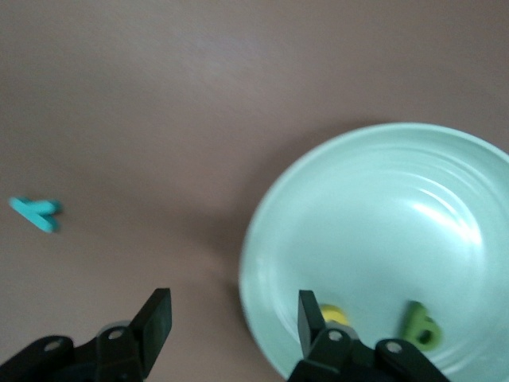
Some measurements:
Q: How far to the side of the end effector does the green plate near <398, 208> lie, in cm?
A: Right: 10.7 cm
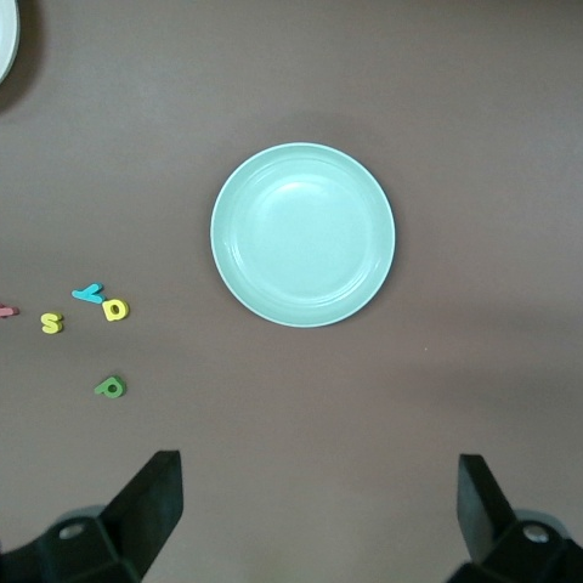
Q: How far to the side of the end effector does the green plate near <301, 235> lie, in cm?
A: Left: 4.6 cm
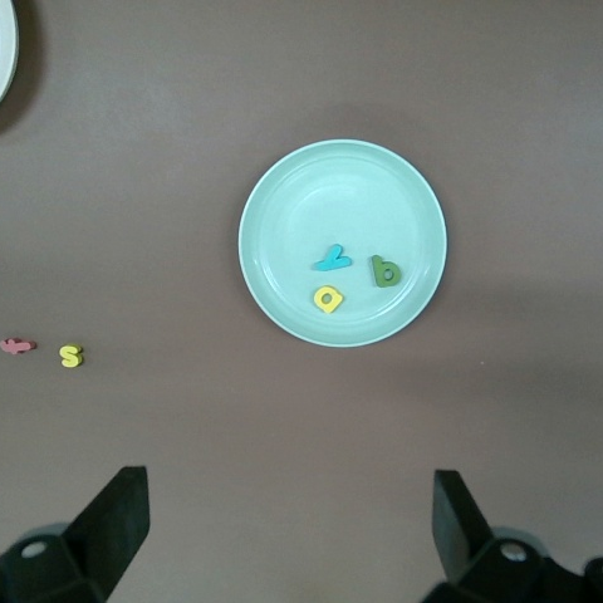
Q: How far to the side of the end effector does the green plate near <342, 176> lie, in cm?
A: Right: 2.8 cm
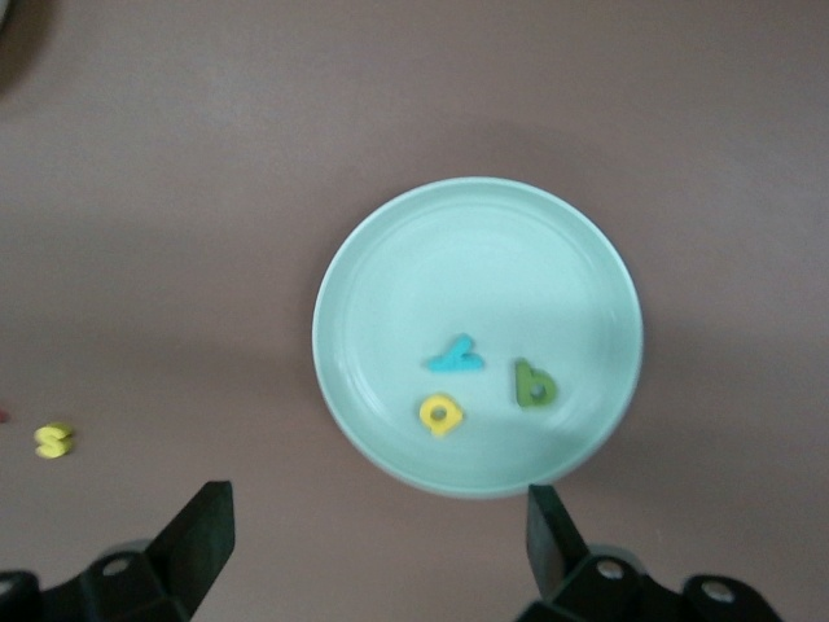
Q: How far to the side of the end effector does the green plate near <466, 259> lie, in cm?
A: Right: 4.3 cm
